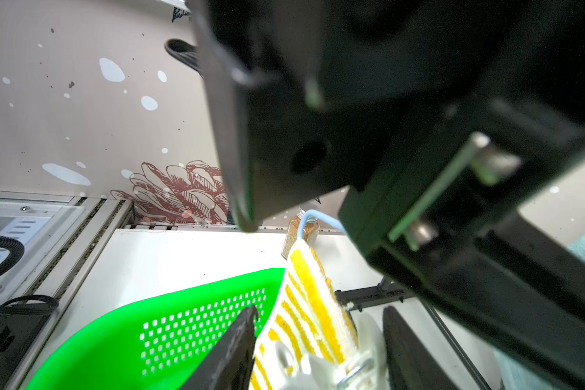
[INFO] vertical TCP jog to the green basket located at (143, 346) in wrist frame: Down: 15.9cm
[INFO] TCP to the green basket along tool axis: 7.8cm
[INFO] gripper lateral delta to the green basket: Left: 18.4cm
